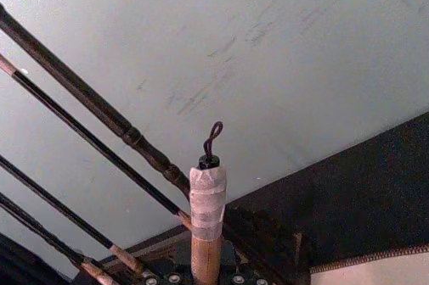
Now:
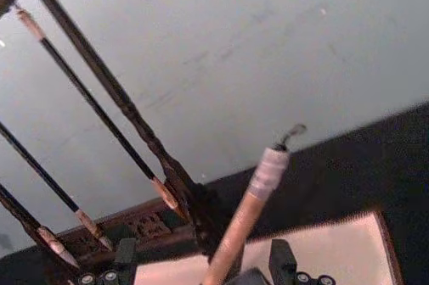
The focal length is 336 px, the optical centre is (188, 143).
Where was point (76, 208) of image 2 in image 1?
[111, 244]
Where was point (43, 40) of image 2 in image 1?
[16, 73]
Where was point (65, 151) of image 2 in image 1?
[110, 168]
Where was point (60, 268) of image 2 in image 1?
out of view
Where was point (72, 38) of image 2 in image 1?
[45, 66]
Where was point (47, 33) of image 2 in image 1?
[62, 51]
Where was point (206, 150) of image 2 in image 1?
[257, 150]
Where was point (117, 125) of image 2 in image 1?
[154, 135]
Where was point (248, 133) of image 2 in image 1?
[303, 125]
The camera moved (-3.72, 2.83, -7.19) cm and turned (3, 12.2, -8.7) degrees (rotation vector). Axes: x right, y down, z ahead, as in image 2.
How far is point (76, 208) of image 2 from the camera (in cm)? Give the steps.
Match in image 1: (111, 244)
Lens distortion: small
Without the rotation = (111, 244) rotated by (-3, -12.2, 8.7) degrees = (11, 253)
Shift in x = 11 - 76 = -65 px
Pixels from centre = 11 - 188 = -177 px
Depth = (focal length * move right - pixels from centre * move ahead) / shift = (336 * (-3.72) - (-177) * (-7.19)) / (-65) = (-1249.92 - 1272.63) / (-65) = -2522.55 / (-65) = 38.8 cm
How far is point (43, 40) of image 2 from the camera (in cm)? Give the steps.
Match in image 1: (16, 73)
Lens distortion: small
Without the rotation = (16, 73) rotated by (-3, -12.2, 8.7) degrees = (-70, 48)
Shift in x = -70 - 43 = -113 px
Pixels from centre = -70 - 188 = -258 px
Depth = (focal length * move right - pixels from centre * move ahead) / shift = (336 * (-3.72) - (-258) * (-7.19)) / (-113) = (-1249.92 - 1855.02) / (-113) = -3104.94 / (-113) = 27.5 cm
